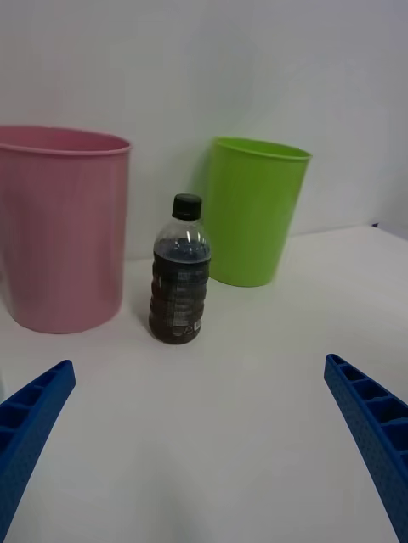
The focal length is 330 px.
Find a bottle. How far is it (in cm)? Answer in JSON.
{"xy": [180, 274], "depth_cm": 37.4}
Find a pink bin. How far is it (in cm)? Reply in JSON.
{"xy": [61, 228], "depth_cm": 34.8}
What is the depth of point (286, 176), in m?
0.481
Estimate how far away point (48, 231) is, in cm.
34.6
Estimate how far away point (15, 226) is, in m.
0.346
